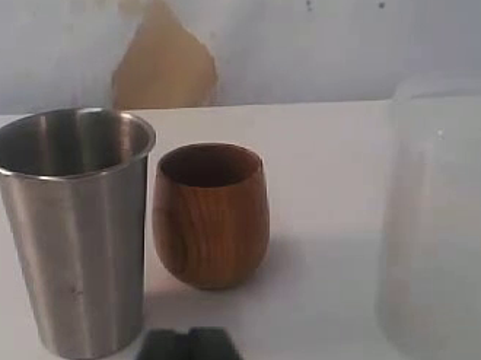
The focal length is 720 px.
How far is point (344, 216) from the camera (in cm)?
54.3
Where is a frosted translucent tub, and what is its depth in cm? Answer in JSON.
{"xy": [474, 225], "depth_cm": 33.3}
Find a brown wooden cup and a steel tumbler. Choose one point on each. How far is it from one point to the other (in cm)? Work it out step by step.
Brown wooden cup: at (210, 213), depth ~ 42.8 cm
Steel tumbler: at (75, 233), depth ~ 35.0 cm
Offset in the image plane ~ 7.1 cm
Depth offset = 42.8 - 35.0 = 7.8 cm
Total distance = sqrt(offset in the image plane**2 + depth offset**2) = sqrt(7.1**2 + 7.8**2) = 10.5 cm
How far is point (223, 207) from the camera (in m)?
0.427
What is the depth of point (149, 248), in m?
0.510
